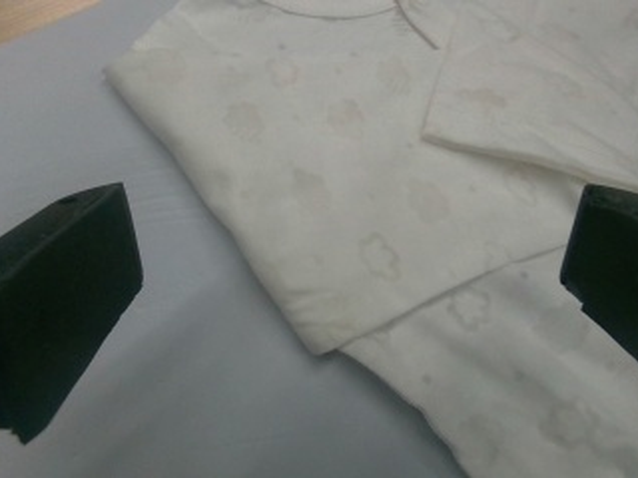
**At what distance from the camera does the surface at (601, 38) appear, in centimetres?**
20.0 centimetres.

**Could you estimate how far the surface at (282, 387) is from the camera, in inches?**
5.2 inches.

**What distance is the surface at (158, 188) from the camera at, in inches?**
5.9 inches.

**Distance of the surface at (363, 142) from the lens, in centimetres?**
16.2 centimetres.

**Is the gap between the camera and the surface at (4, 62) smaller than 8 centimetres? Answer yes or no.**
No.

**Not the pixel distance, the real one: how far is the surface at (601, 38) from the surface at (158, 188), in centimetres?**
20.9 centimetres.

